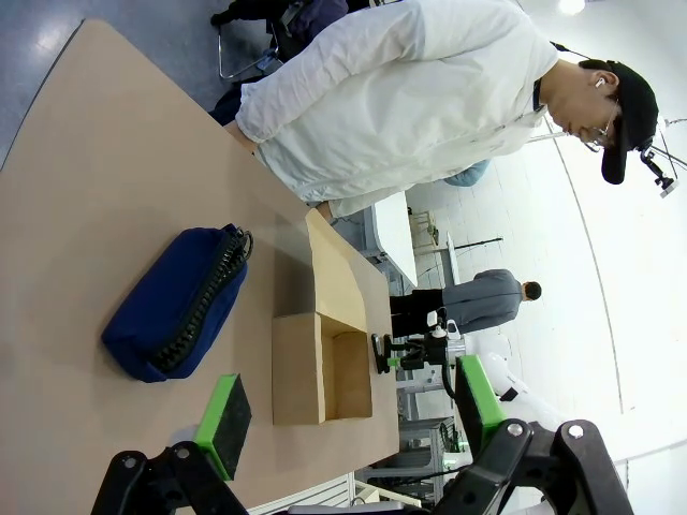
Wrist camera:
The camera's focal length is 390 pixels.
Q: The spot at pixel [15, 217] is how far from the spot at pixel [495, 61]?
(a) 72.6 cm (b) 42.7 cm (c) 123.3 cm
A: a
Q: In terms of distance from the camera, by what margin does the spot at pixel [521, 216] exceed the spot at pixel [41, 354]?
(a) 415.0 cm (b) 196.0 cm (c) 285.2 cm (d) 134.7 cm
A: a
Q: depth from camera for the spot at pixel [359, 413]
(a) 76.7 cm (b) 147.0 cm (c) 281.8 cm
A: a
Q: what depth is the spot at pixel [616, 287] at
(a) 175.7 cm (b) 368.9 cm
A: b
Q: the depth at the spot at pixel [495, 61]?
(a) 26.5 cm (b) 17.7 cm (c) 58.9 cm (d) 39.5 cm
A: c
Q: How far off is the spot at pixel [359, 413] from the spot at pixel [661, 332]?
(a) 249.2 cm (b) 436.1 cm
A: b
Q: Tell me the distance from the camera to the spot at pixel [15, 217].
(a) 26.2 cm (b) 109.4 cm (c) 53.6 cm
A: a
